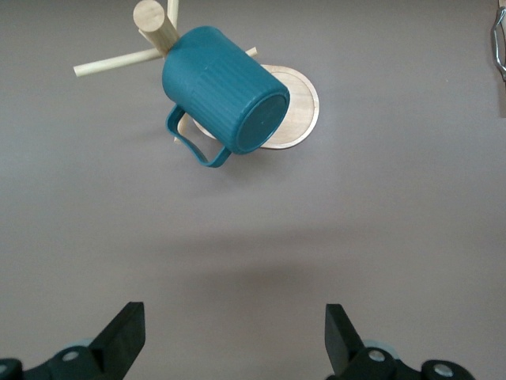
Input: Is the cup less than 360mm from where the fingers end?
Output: yep
